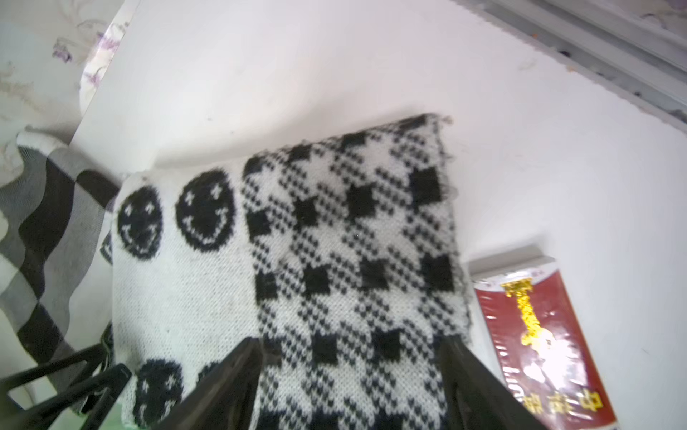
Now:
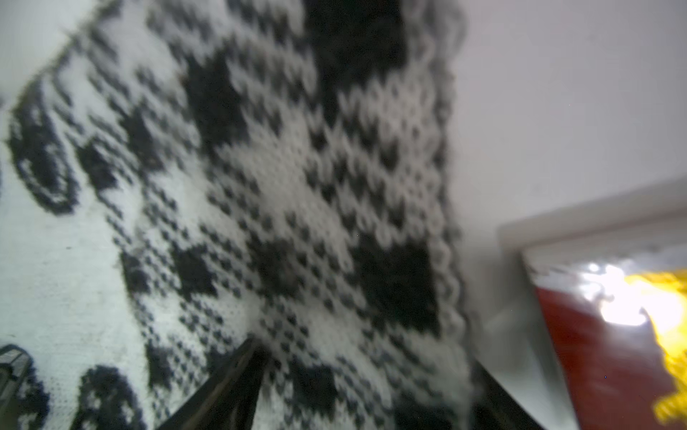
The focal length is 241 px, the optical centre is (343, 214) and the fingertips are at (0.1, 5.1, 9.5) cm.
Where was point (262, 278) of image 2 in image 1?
[364, 280]
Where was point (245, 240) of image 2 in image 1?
[358, 260]
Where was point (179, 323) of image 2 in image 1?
[296, 316]
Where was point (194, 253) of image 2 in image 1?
[322, 268]
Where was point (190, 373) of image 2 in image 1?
[298, 351]
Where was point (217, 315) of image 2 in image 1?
[325, 307]
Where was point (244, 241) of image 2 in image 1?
[357, 260]
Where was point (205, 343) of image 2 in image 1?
[312, 329]
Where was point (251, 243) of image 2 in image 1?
[362, 261]
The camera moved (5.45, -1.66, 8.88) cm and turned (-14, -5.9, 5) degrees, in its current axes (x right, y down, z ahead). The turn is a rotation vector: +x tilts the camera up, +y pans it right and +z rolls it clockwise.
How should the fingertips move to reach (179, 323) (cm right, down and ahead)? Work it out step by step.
Same point in image 1: (296, 316)
Lens distortion: small
Corrected for the turn = (296, 316) rotated by (14, 5.9, -5) degrees = (330, 253)
Shift in x = 330 - 179 = 151 px
Pixels from centre = 330 - 343 = -13 px
Depth = (focal length × move right - pixels from centre × move ahead) / shift = (241 × 5.45 - (-13) × 8.88) / 151 = (1313.45 - (-115.44)) / 151 = 1428.89 / 151 = 9.5 cm
Right of the camera ≈ -6.5 cm
Down from the camera ≈ 4.0 cm
From the fingertips = (right, down, depth) - fingertips = (-6.5, 4.0, 9.5) - (0.1, 5.1, 9.5) = (-6.6, -1.1, 0.0) cm
Between the fingers? no
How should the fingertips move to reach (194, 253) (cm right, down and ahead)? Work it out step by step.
Same point in image 1: (322, 268)
Lens distortion: small
Corrected for the turn = (322, 268) rotated by (14, 5.9, -5) degrees = (349, 209)
Shift in x = 349 - 194 = 155 px
Pixels from centre = 349 - 343 = 6 px
Depth = (focal length × move right - pixels from centre × move ahead) / shift = (241 × 5.45 - 6 × 8.88) / 155 = (1313.45 - 53.28) / 155 = 1260.17 / 155 = 8.1 cm
Right of the camera = (x - centre x) × depth / focal length = (194 - 343) × 8.1 / 241 = -5.0 cm
Down from the camera = (y - centre y) × depth / focal length = (253 - 214) × 8.1 / 241 = 1.3 cm
From the fingertips = (right, down, depth) - fingertips = (-5.0, 1.3, 8.1) - (0.1, 5.1, 9.5) = (-5.1, -3.8, -1.4) cm
Between the fingers? no
